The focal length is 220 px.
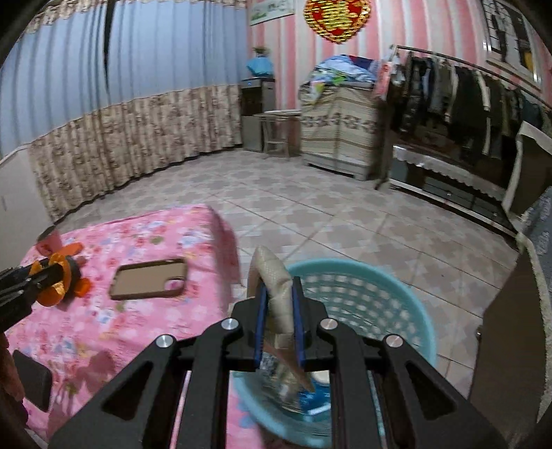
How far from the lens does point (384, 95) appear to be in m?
1.325

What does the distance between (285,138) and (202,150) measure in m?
1.115

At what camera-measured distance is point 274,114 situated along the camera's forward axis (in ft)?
6.971

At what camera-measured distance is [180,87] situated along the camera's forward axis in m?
2.034

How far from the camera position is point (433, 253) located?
3.342 feet

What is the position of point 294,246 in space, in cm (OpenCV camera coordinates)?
(9.8, 11.7, 112.6)

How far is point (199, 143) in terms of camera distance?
258.6cm

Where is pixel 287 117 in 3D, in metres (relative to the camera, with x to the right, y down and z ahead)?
(0.136, -1.304, 2.390)

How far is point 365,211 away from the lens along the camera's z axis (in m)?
1.416

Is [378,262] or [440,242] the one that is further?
[440,242]

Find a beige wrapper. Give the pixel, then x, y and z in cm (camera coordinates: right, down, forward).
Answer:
(277, 295), at (0.1, 3.5, 10.4)

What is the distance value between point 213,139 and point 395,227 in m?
2.473

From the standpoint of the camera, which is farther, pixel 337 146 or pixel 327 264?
pixel 337 146

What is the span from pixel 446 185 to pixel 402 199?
17.46 inches

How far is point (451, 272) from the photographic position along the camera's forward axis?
2.876 ft

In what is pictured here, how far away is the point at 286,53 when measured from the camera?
211.4 cm

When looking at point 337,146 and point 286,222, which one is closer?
point 286,222

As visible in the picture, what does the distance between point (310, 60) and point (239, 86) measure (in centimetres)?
108.2

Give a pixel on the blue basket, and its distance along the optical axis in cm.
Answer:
(399, 288), 25.3 cm
